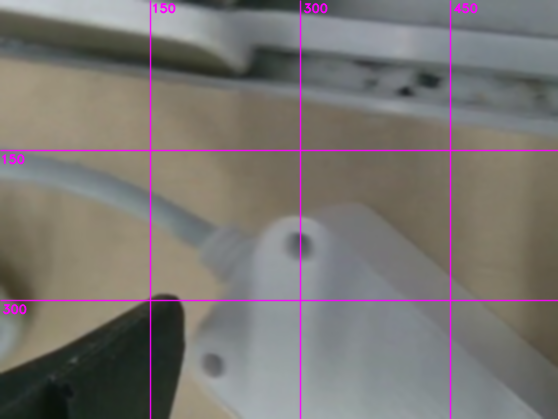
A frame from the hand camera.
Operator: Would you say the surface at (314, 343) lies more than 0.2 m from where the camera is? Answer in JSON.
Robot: {"result": false}
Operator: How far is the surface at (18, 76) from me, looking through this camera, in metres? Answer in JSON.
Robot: {"result_m": 0.211}
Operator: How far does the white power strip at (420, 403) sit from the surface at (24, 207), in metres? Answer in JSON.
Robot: {"result_m": 0.135}
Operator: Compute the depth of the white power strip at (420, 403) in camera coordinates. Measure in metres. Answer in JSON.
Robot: {"result_m": 0.140}
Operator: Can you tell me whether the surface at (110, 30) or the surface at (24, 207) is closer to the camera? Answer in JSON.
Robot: {"result": "surface at (110, 30)"}
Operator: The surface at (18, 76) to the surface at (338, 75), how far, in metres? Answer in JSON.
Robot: {"result_m": 0.093}
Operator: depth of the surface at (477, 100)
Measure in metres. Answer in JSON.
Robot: {"result_m": 0.164}
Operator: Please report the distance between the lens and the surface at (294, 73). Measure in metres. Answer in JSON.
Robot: {"result_m": 0.187}
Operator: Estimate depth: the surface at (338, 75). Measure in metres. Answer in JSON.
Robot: {"result_m": 0.183}
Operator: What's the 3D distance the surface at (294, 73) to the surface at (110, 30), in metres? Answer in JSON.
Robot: {"result_m": 0.047}
